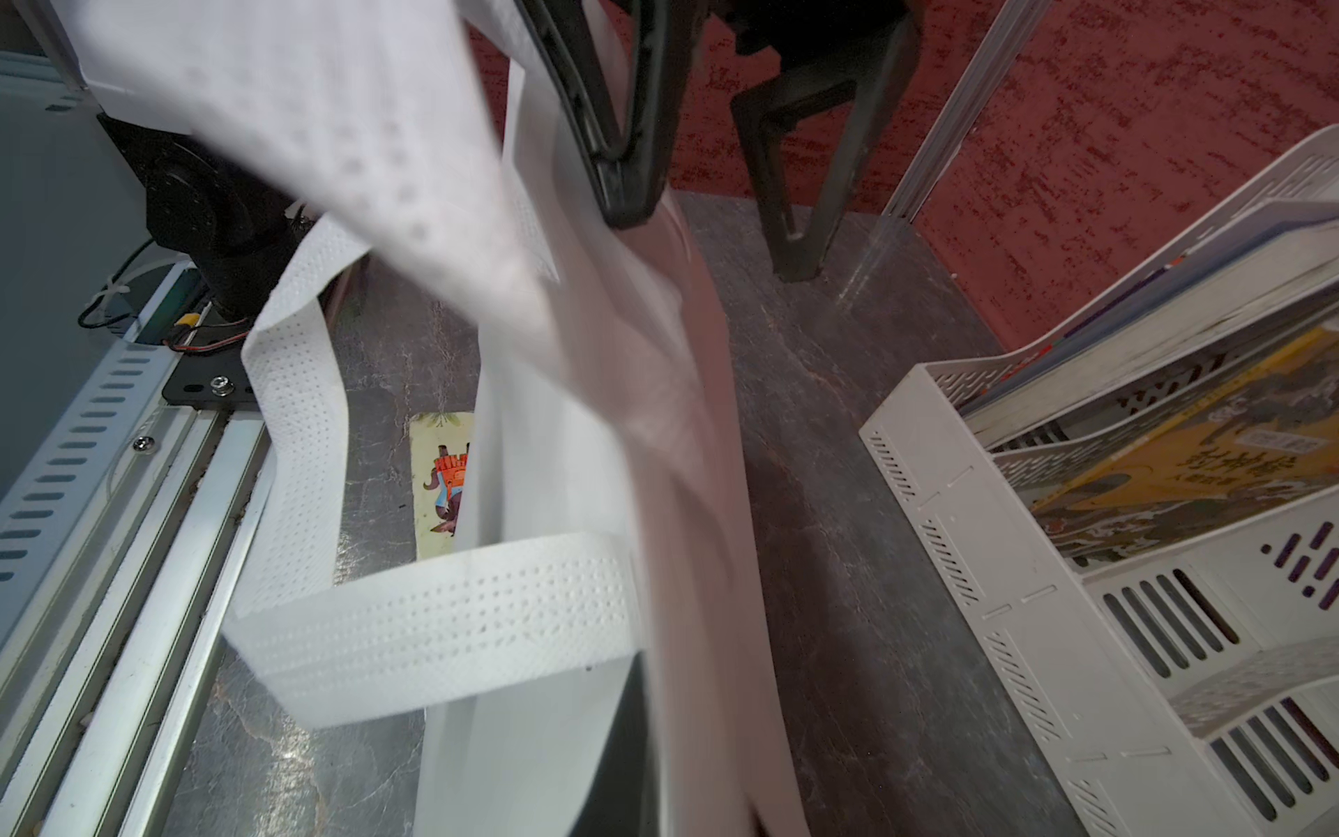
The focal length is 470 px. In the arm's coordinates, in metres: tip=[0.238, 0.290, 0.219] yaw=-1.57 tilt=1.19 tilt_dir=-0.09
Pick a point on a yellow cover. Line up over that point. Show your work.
Yellow cover: at (1192, 489)
Where the gripper would land: (576, 781)
Offset right in the picture ~ 0.371 m
Offset up in the picture ~ 0.144 m
Picture right, in the arm's axes = (cos(yaw), sin(yaw)) = (cos(-1.57), sin(-1.57)) = (0.001, -1.000)
Picture up, in the arm's axes = (-sin(yaw), cos(yaw)) = (1.000, 0.001)
Move = offset right * picture right + offset up * picture up = 0.371 * (0.001, -1.000) + 0.144 * (1.000, 0.001) = (0.144, -0.371) m
New position = tip + move = (0.238, 0.290) + (0.144, -0.371) = (0.382, -0.081) m
Length of the move = sqrt(0.144**2 + (-0.371)**2) = 0.398 m
Lined up before the move (within 0.02 m)? 0.398 >= 0.02, so no
